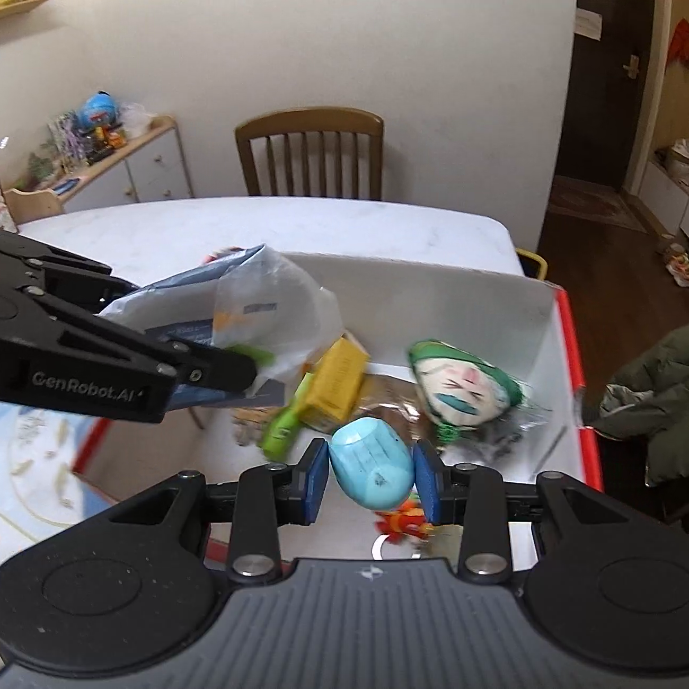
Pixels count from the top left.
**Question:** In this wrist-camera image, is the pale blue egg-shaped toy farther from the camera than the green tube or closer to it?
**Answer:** closer

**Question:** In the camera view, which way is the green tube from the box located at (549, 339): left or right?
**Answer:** left

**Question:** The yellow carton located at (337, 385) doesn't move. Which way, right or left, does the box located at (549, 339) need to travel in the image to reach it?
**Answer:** left

